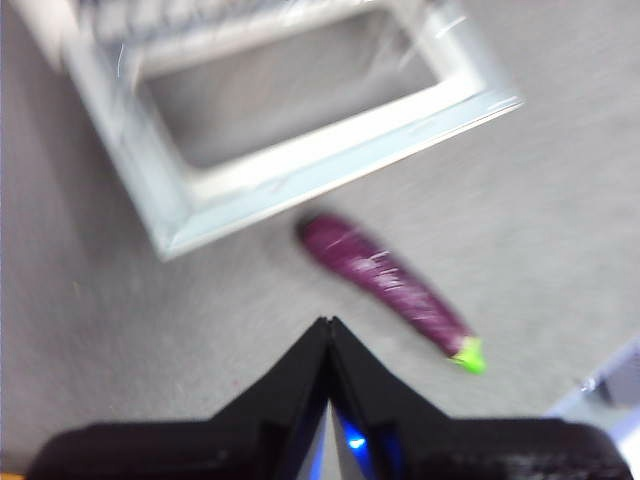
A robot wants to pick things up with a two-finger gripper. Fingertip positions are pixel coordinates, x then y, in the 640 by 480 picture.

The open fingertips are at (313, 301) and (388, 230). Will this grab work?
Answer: Yes

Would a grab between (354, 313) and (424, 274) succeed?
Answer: Yes

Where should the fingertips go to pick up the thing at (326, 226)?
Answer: [[378, 324], [413, 269]]

